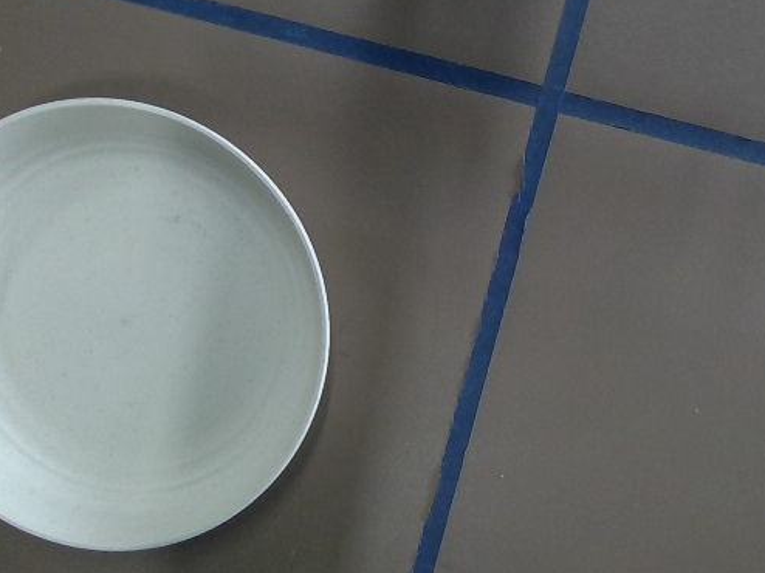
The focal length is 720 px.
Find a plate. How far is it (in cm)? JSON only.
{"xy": [150, 305], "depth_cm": 34.0}
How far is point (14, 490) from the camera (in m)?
0.333
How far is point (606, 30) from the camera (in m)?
0.323
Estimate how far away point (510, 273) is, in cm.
33.3
